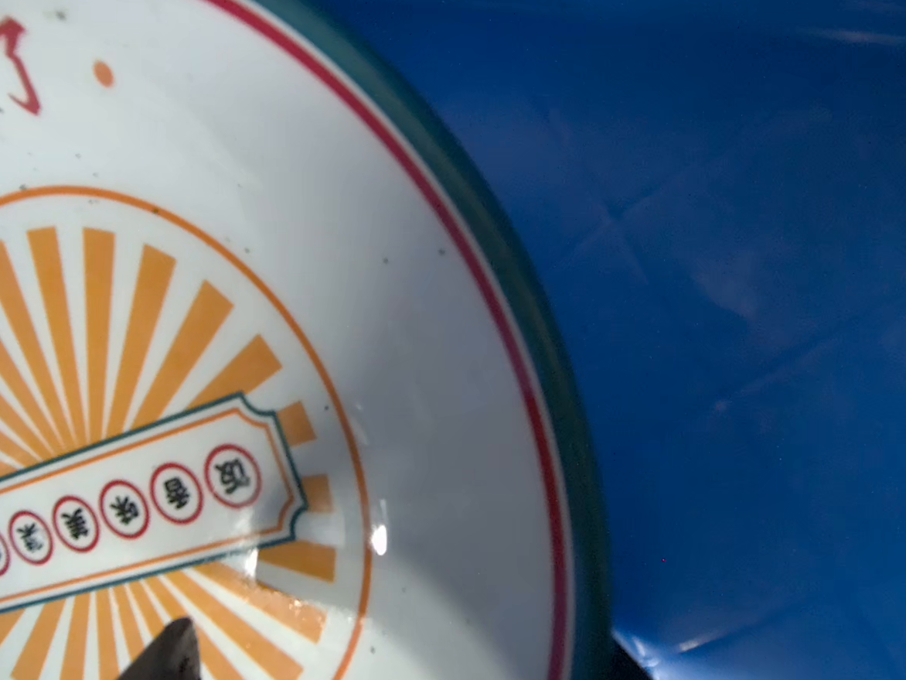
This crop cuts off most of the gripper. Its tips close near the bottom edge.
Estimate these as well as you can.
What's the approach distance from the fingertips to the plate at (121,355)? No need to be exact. 3 centimetres
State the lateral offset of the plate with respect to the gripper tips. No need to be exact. left by 5 centimetres
